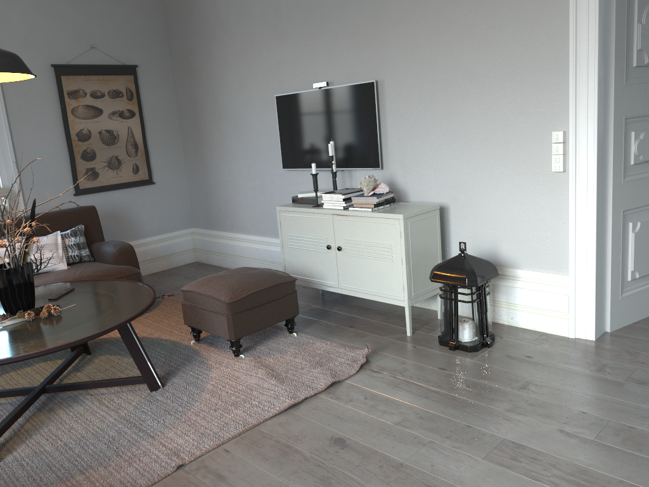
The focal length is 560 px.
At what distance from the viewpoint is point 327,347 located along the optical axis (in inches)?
132

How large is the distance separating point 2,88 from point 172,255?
6.94ft

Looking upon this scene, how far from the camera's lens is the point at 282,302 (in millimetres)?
3440

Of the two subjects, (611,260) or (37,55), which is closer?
(611,260)

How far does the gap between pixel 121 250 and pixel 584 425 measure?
3.30 m

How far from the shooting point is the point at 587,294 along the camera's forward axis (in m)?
3.11

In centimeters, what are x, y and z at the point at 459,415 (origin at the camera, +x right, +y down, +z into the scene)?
(60, 78, 250)

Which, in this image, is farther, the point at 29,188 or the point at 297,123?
the point at 29,188

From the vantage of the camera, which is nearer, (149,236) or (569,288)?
(569,288)

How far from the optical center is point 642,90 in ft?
10.1

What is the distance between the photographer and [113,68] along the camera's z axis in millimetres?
5169

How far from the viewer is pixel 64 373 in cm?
330

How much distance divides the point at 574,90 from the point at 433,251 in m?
1.21

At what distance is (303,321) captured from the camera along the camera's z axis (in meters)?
3.85

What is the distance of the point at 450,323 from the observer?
317cm

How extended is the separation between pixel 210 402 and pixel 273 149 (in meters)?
2.53

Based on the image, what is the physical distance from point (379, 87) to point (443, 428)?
2358mm

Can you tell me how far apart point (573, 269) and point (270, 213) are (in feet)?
8.75

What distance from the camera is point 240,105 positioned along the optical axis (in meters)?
4.97

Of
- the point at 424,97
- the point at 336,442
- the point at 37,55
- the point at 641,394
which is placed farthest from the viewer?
the point at 37,55

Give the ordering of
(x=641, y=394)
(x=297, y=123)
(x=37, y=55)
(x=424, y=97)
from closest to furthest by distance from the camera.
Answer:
(x=641, y=394) < (x=424, y=97) < (x=297, y=123) < (x=37, y=55)

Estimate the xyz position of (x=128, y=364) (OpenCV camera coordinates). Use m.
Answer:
(-1.16, 0.74, 3.35)

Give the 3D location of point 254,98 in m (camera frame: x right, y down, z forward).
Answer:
(-0.60, -1.21, 4.82)
